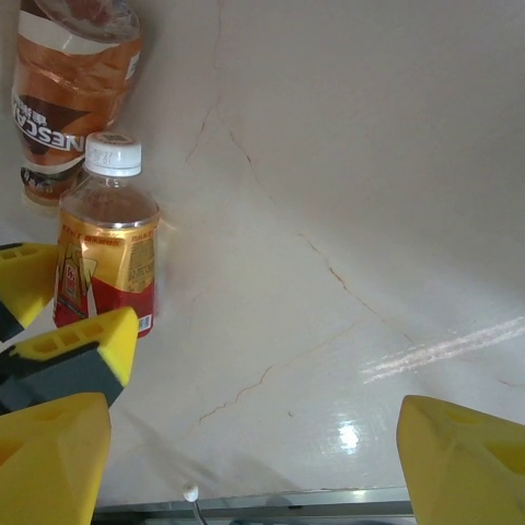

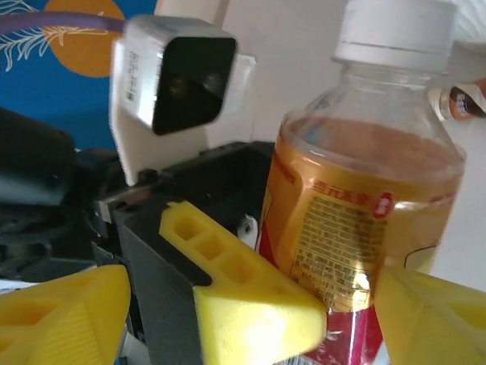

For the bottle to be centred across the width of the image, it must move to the left.
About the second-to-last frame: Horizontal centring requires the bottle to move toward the right.
